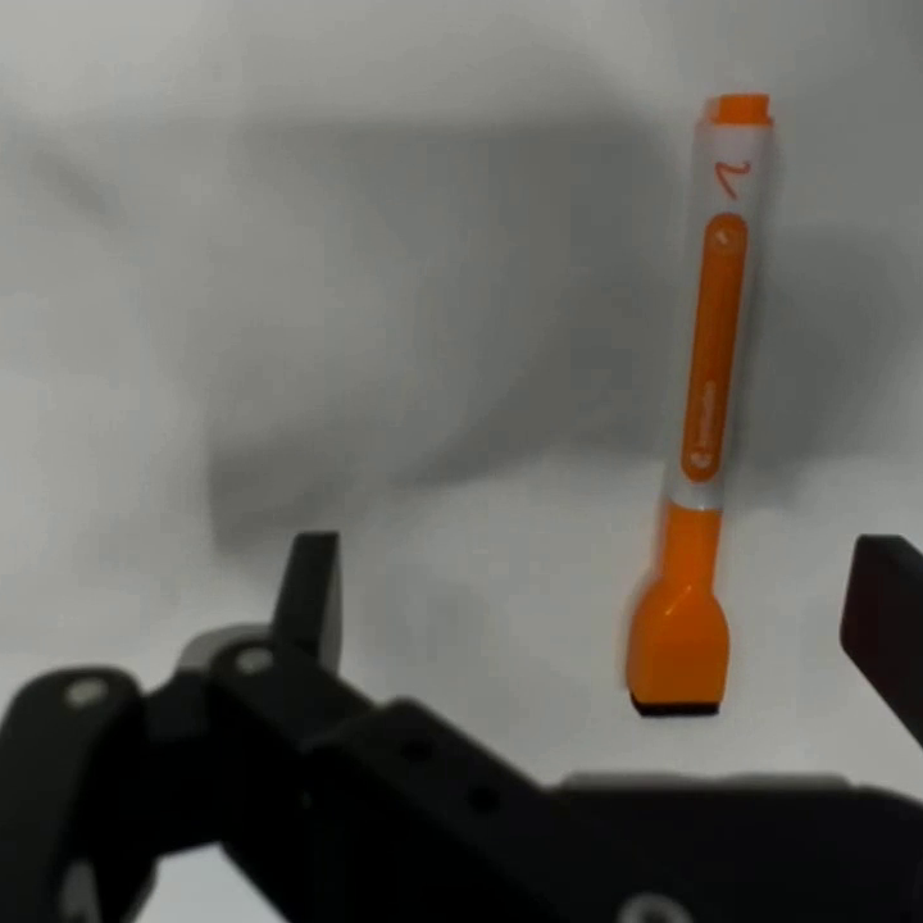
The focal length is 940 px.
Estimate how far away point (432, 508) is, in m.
0.20
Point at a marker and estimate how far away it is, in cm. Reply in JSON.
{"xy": [677, 632], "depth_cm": 20.1}
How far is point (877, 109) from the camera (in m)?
0.18
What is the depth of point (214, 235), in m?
0.18
